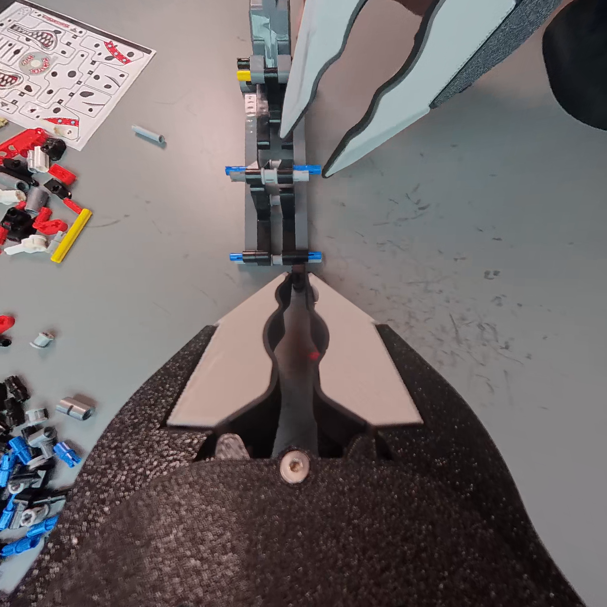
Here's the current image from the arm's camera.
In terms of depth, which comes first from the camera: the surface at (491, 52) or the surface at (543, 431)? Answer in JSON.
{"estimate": "surface at (491, 52)"}
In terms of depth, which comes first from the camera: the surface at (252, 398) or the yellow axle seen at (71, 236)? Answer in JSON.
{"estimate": "surface at (252, 398)"}
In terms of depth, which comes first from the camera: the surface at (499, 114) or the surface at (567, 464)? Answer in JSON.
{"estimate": "surface at (567, 464)"}
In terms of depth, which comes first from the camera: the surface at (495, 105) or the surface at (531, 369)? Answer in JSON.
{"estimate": "surface at (531, 369)"}
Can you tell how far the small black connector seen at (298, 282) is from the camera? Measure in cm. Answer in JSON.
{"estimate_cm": 15.6}
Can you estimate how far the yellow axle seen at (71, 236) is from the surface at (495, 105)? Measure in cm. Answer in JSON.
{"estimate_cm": 32.3}
